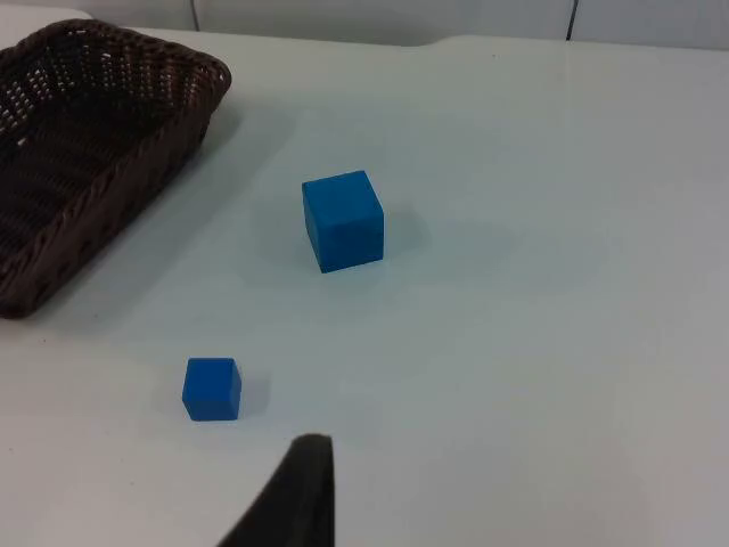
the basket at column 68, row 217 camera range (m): 0.47
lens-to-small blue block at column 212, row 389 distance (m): 0.42
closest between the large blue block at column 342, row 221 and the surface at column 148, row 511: surface at column 148, row 511
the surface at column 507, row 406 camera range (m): 0.44
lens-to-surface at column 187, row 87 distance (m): 0.60
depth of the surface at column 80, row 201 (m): 0.47
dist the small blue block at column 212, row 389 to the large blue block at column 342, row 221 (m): 0.15
